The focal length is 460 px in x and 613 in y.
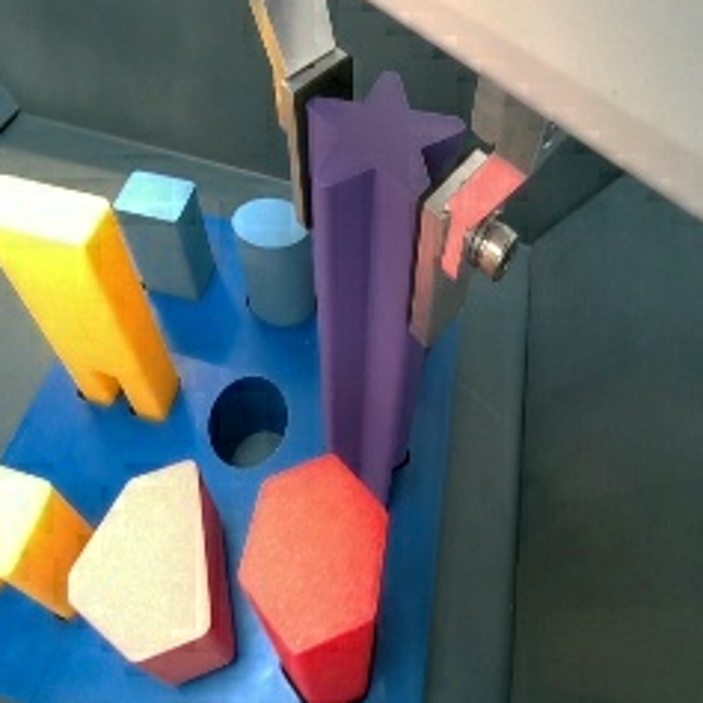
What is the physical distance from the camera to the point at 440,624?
0.256 meters

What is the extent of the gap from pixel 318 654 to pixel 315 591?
0.013 metres

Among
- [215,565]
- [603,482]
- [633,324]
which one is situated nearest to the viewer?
[215,565]

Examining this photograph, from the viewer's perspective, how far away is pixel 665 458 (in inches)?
8.80

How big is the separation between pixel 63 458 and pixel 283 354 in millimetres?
123

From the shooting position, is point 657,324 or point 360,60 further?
point 360,60

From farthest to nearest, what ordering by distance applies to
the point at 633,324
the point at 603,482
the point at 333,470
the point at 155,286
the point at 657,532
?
the point at 155,286 → the point at 633,324 → the point at 603,482 → the point at 657,532 → the point at 333,470

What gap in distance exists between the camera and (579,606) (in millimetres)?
226

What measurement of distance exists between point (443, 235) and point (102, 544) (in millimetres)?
152

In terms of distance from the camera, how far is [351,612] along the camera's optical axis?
0.116 metres

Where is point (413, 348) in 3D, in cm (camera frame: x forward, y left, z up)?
(15.3, -2.1, 0.1)

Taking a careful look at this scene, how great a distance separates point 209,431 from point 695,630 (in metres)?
0.234

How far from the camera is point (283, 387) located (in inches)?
10.41

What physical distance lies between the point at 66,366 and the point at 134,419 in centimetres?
4.0

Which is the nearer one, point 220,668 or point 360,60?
point 220,668

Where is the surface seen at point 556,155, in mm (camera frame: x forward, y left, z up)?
(343, -153, 110)

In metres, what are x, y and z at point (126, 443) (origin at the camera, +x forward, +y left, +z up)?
(0.249, 0.121, -0.037)

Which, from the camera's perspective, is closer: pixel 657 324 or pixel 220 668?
pixel 220 668

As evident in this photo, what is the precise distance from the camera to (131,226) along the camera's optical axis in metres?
0.262

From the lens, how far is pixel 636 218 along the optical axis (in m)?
0.301

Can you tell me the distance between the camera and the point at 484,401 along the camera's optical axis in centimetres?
31.8

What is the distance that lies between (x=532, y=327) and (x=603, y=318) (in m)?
0.055

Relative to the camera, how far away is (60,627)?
0.209 meters
